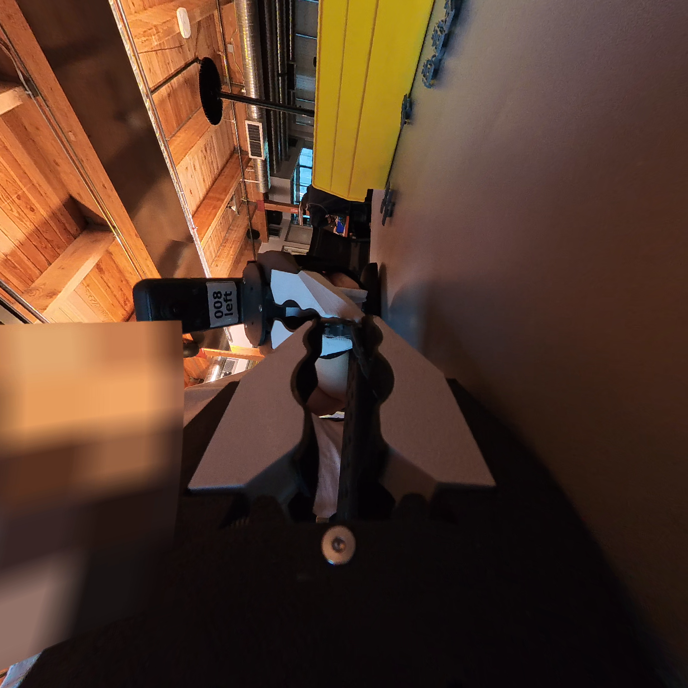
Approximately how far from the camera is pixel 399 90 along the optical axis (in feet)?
1.025

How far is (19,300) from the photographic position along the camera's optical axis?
2.125 metres

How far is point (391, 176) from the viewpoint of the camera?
0.378 metres

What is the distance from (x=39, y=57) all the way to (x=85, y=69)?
0.368m

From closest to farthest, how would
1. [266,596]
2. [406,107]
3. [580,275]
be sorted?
[266,596], [580,275], [406,107]

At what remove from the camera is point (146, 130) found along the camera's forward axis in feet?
9.848

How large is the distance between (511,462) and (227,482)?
6.6 centimetres

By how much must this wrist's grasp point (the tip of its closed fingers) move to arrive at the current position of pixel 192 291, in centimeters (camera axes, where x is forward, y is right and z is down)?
(7.9, -12.1, -2.9)

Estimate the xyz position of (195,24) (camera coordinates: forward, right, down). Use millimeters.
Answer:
(4274, -2194, -4735)

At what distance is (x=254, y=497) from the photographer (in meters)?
0.063

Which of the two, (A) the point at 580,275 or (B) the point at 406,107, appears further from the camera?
(B) the point at 406,107

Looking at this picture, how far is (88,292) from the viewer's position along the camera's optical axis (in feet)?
10.612

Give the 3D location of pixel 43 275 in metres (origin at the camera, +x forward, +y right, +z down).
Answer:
(2.700, -2.814, -0.645)

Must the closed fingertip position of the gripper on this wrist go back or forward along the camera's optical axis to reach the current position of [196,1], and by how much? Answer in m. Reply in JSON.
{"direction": "forward", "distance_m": 3.870}

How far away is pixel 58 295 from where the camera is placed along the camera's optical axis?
8.468 ft

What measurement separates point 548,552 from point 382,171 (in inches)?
16.83

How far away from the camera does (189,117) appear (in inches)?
181.87

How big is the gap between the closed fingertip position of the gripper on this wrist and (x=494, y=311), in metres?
0.076

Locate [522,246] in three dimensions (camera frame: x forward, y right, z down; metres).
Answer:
(0.090, 0.055, -0.030)

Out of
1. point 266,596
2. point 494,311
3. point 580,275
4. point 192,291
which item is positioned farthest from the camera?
point 192,291

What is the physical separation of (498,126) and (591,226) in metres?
0.076

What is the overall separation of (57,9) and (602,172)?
3695 millimetres

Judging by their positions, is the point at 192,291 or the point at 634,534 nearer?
the point at 634,534

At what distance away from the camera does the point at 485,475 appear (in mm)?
65

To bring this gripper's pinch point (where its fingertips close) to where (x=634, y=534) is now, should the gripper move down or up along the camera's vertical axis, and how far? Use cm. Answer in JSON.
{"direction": "down", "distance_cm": 4.6}

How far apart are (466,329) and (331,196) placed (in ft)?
10.266

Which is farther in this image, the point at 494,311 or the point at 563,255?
the point at 494,311
